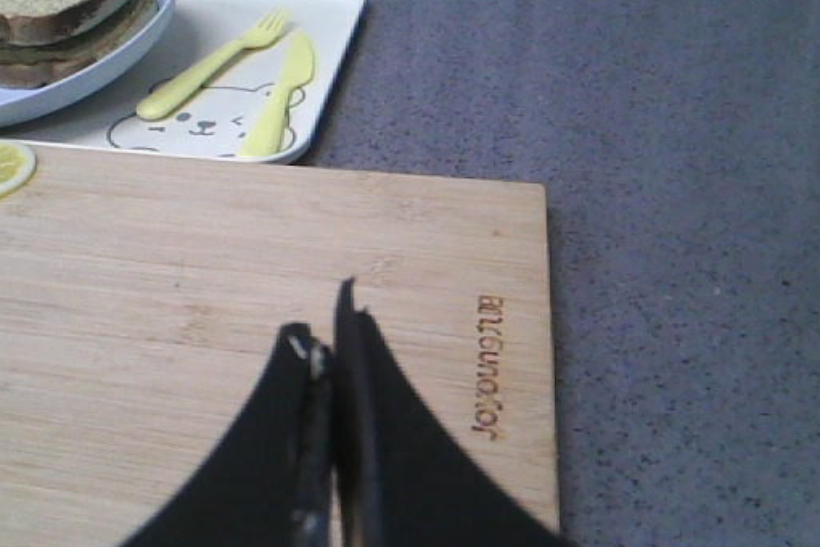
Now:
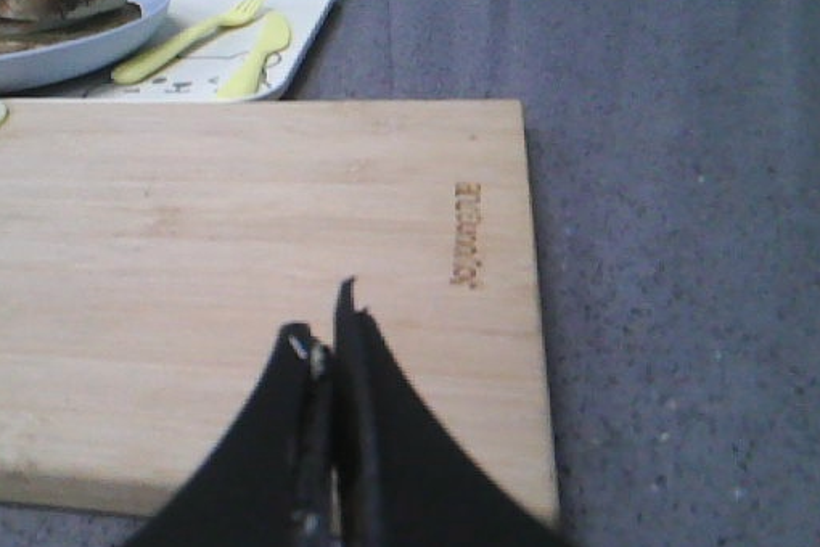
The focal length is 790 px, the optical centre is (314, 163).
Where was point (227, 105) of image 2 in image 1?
[252, 166]
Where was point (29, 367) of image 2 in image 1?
[73, 506]
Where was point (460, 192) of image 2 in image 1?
[483, 307]
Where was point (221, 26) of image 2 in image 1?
[244, 48]
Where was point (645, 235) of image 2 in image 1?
[659, 361]
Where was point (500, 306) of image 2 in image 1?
[519, 463]
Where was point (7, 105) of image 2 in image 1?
[35, 153]
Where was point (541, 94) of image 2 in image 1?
[563, 161]
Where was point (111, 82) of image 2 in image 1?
[136, 117]
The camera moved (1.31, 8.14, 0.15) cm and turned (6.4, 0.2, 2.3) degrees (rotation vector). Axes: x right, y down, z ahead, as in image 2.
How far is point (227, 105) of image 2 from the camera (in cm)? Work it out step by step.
Same point in image 1: (252, 166)
Lens distortion: small
Without the rotation = (252, 166) rotated by (-6.4, -0.2, -2.3) degrees = (251, 257)
Disparity in y = 257 - 105 = 152 px
Pixels from centre = 257 - 163 = 94 px
Depth = (focal length * move down - pixels from centre * move ahead) / disparity = (790 * 8.14 - 94 * 0.15) / 152 = (6430.6 - 14.1) / 152 = 6416.5 / 152 = 42.2 cm
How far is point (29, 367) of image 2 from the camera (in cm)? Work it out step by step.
Same point in image 1: (73, 506)
Lens distortion: small
Without the rotation = (73, 506) rotated by (-6.4, -0.2, -2.3) degrees = (72, 627)
Disparity in y = 627 - 367 = 260 px
Pixels from centre = 627 - 163 = 464 px
Depth = (focal length * move down - pixels from centre * move ahead) / disparity = (790 * 8.14 - 464 * 0.15) / 260 = (6430.6 - 69.6) / 260 = 6361 / 260 = 24.5 cm
